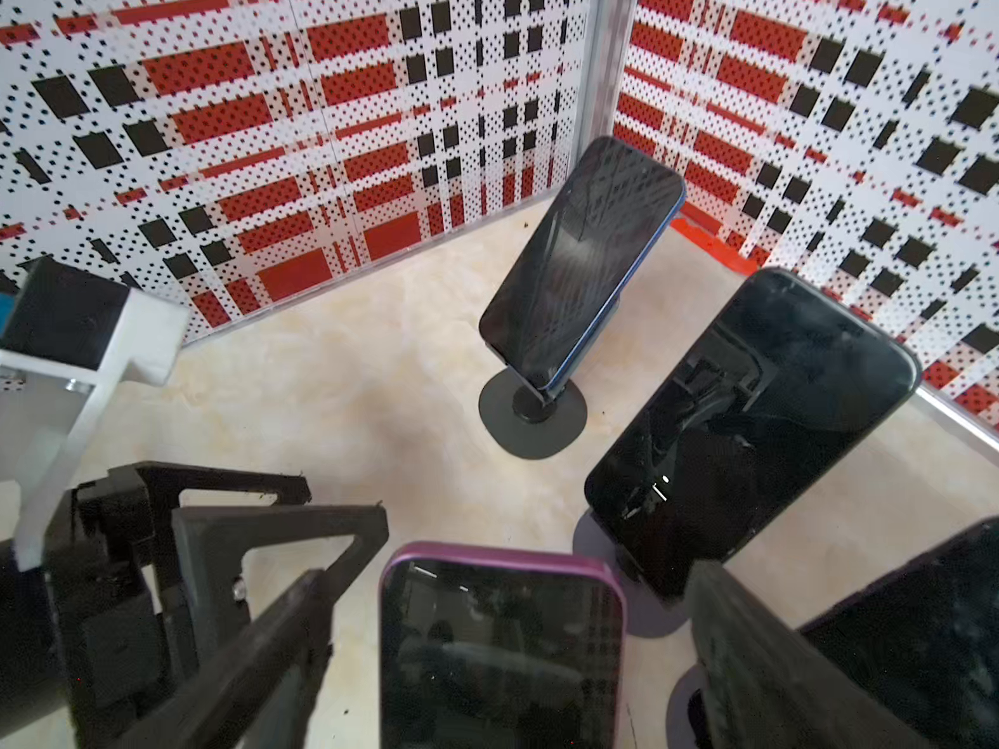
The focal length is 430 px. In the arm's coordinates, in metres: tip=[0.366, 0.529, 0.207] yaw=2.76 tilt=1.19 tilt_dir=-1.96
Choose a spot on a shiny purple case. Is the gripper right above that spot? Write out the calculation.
Shiny purple case: pixel (500, 652)
Going straight down, the gripper lands at: (502, 634)
Gap right in the image ≈ -0.001 m
Gap up in the image ≈ -0.004 m
Image right, in the arm's axes = (cos(yaw), sin(yaw)) = (cos(2.76), sin(2.76)) = (-0.928, 0.372)
Image up, in the arm's axes = (-sin(yaw), cos(yaw)) = (-0.372, -0.928)
Move = gap right * image right + gap up * image up = -0.001 * (-0.928, 0.372) + (-0.004) * (-0.372, -0.928) = (0.002, 0.003) m
New position = tip + move = (0.366, 0.529) + (0.002, 0.003) = (0.368, 0.532) m
Distance to move = sqrt(0.002^2 + 0.003^2) = 0.004 m
Lined up (within 0.02 m)? 0.004 < 0.02, so yes
